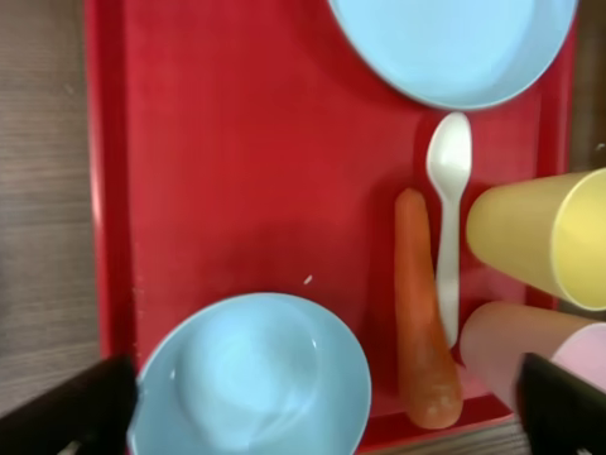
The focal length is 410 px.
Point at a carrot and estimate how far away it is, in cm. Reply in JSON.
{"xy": [428, 377], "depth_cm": 24.8}
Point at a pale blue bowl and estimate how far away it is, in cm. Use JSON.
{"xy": [255, 379], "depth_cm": 24.5}
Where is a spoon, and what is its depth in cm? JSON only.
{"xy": [448, 164], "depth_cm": 26.6}
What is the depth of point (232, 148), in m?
0.232
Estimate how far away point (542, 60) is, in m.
0.271
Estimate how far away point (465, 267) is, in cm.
28.7
